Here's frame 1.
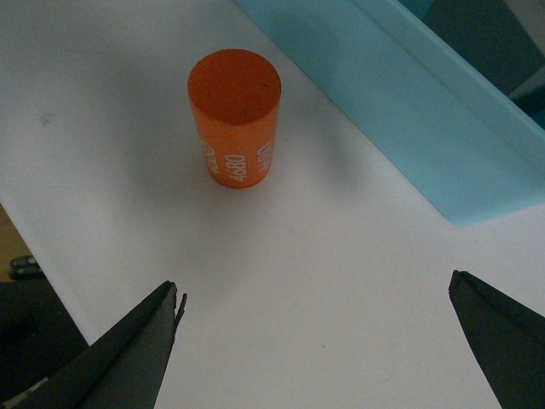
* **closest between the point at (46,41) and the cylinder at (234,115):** The cylinder at (234,115)
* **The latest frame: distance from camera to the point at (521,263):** 0.238 metres
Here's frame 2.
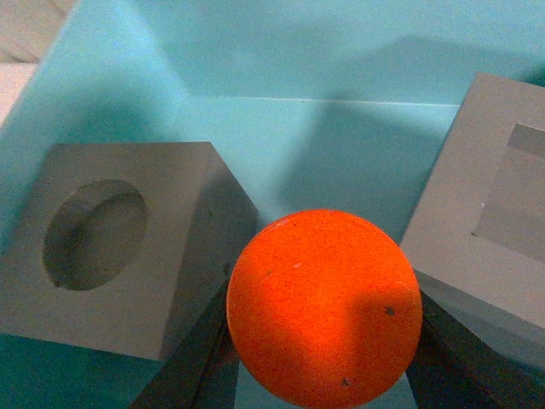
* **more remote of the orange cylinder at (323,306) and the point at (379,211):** The point at (379,211)
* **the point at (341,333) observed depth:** 0.073 metres
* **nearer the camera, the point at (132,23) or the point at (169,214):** The point at (169,214)
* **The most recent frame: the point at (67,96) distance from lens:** 0.182 metres
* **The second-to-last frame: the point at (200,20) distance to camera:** 0.278 metres
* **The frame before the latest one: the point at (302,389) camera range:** 0.199 metres
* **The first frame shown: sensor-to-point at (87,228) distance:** 0.213 metres
